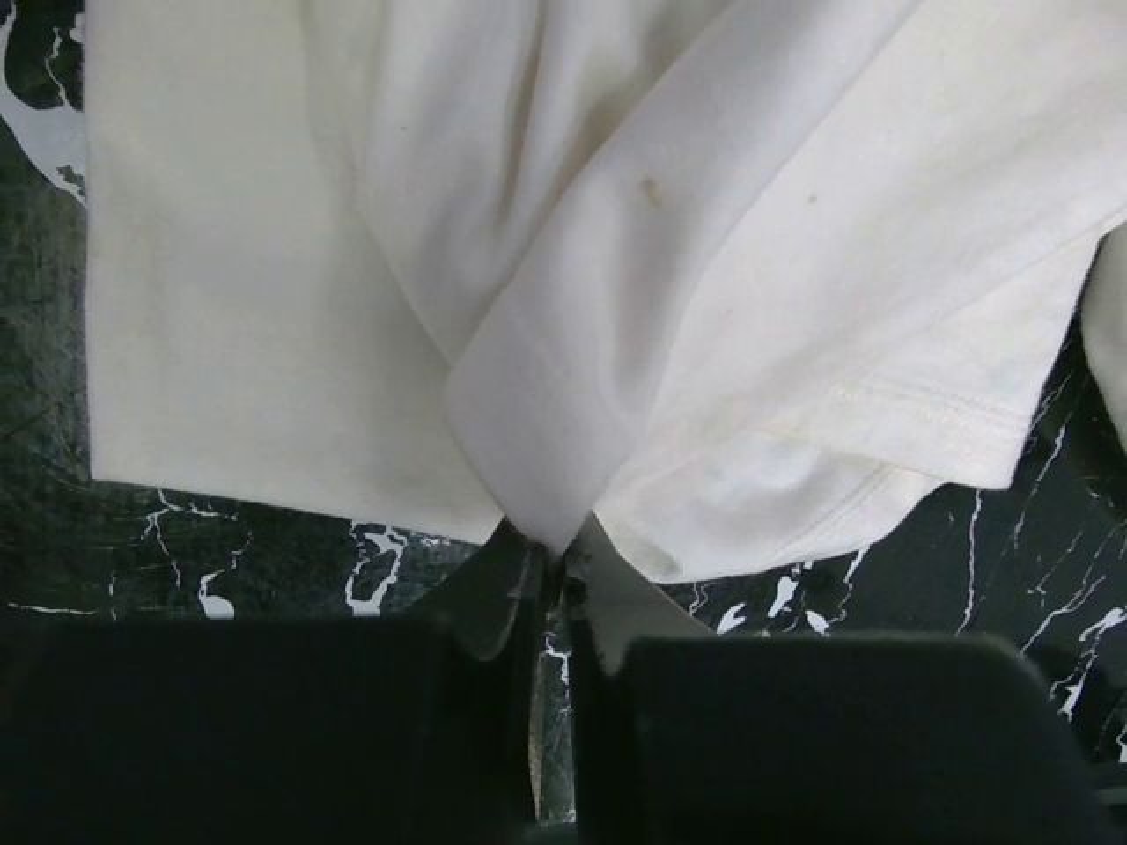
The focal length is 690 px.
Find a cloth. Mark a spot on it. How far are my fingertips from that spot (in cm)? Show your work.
Where the fingertips would meet: pixel (557, 518), depth ~ 14.9 cm
Cloth: pixel (726, 271), depth ~ 13.8 cm
Ahead = object depth - fingertip depth = 13.8 - 14.9 = -1.1 cm
Right of the fingertips ~ 3.4 cm
Down from the fingertips ~ -5.1 cm
Straight-line distance = sqrt(ahead**2 + right**2 + down**2) = sqrt((-1.1)**2 + 3.4**2 + (-5.1)**2) = 6.2 cm
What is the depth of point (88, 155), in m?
0.12
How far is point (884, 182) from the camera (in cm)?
14.2
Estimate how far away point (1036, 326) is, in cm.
16.8
